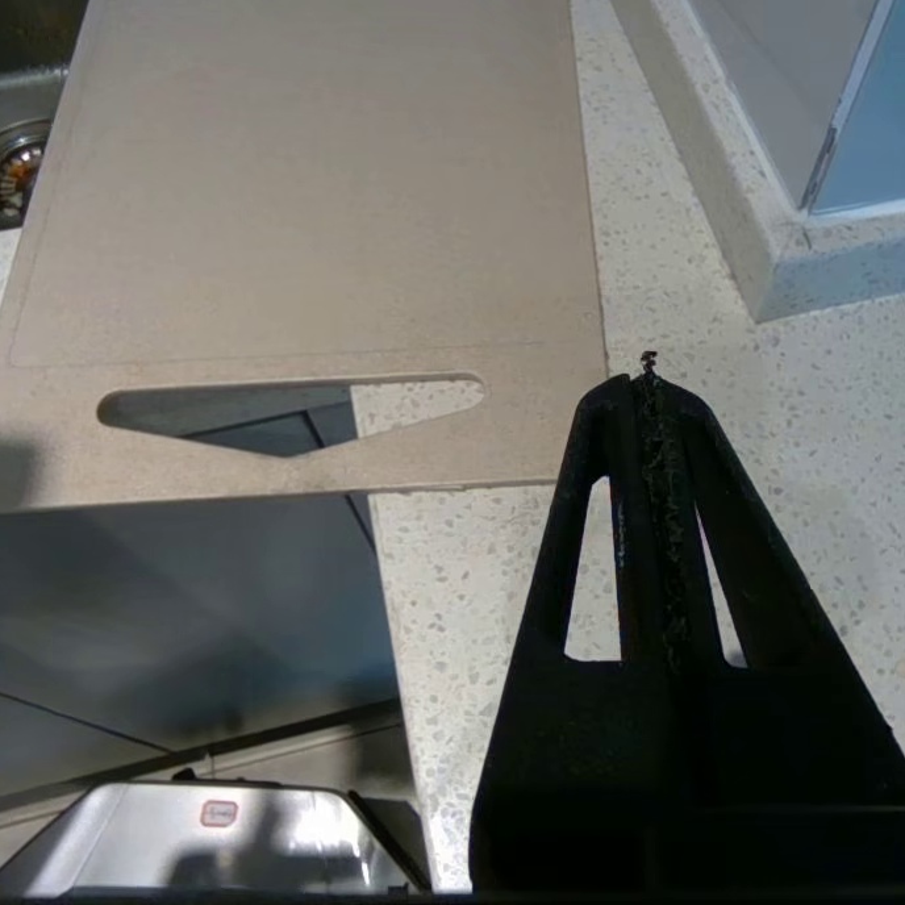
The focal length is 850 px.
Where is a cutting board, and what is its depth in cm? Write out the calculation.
Pixel: (309, 222)
Edge pixels: (21, 236), (588, 206)
Span in pixels = sqrt((588 - 21)^2 + (236 - 206)^2) = 568 px
True span: about 25.5 cm
Distance = focal length * true span / span in pixels = 850 * 25.5 / 568 = 38.2 cm
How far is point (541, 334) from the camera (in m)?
0.36
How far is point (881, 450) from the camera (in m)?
0.34
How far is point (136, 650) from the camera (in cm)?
67.1
